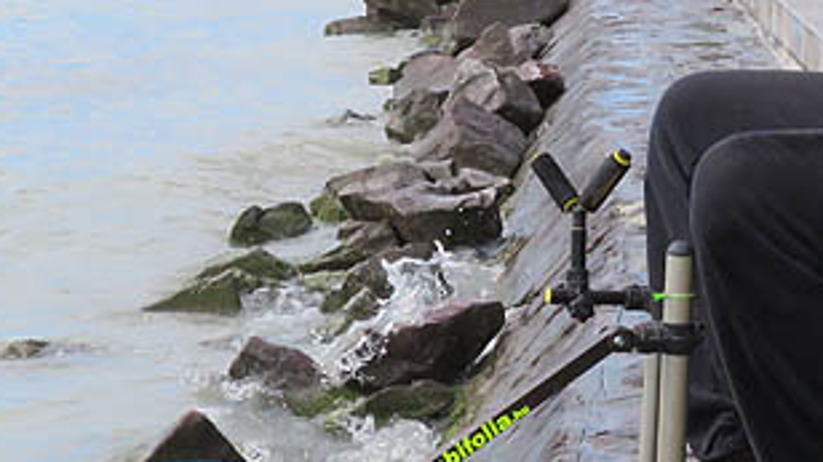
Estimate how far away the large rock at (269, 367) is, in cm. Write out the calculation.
Edge pixels: (233, 357), (324, 377)
Physical span ≈ 38.9 cm
Apparent span = √((324 - 233)² + (377 - 357)²) = 93 px
Focal length ≈ 2220 px
Depth = focal length · physical span / apparent span = 2220 · 38.9 / 93 = 928.6 cm
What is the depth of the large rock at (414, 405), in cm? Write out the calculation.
Edge pixels: (362, 402), (457, 402)
Physical span ≈ 35.6 cm
Apparent span = 457 - 362 = 95 px
Depth = focal length · physical span / apparent span = 2220 · 35.6 / 95 = 831.9 cm
